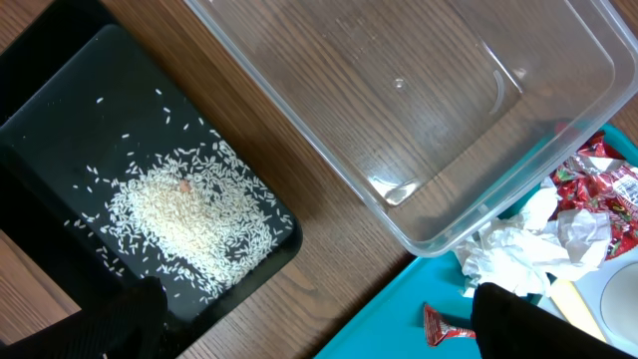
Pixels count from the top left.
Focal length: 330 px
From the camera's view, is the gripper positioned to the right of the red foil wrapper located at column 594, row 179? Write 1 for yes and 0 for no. 0
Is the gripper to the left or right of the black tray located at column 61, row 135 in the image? Right.
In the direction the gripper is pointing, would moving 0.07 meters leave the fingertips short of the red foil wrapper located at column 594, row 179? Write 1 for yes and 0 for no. 1
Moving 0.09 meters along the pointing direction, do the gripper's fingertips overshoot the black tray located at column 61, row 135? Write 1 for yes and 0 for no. 0
